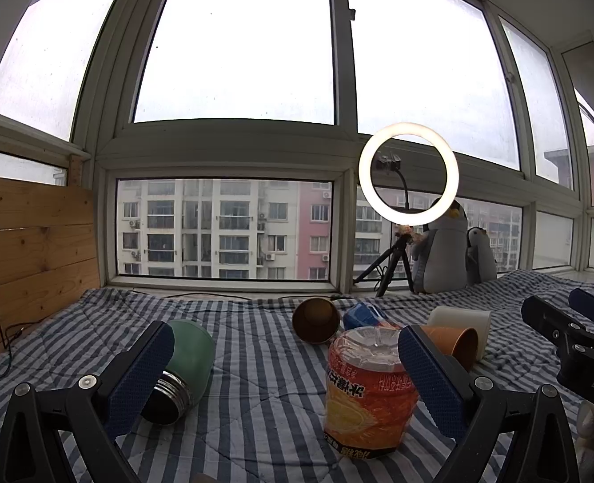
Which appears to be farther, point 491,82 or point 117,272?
point 491,82

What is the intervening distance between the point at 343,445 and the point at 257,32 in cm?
94.6

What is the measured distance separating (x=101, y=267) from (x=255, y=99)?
2.083ft

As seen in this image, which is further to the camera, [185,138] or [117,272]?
[117,272]

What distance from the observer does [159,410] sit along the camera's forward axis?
0.179m

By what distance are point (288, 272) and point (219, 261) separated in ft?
0.641

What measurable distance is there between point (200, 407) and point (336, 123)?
0.715 meters

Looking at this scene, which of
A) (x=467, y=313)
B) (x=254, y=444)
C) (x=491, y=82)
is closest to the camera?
(x=254, y=444)

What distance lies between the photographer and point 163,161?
0.628m

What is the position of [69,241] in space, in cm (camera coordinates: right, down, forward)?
(-52.6, -0.1, 47.3)

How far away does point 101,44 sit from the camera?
0.504 m

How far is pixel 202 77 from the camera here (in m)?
0.643

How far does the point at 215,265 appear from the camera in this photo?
0.735m

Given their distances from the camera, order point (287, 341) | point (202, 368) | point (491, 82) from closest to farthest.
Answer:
1. point (202, 368)
2. point (287, 341)
3. point (491, 82)

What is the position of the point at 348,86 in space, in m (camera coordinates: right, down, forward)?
(0.154, -0.447, 0.695)

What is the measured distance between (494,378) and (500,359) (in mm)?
64

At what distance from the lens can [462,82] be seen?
803 millimetres

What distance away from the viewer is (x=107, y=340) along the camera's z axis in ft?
1.052

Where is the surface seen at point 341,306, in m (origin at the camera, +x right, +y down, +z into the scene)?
(0.096, 0.137, 0.568)

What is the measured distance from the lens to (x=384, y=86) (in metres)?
0.746

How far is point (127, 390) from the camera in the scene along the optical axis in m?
0.064

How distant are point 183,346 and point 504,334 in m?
0.524

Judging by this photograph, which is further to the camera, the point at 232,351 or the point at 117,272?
the point at 117,272
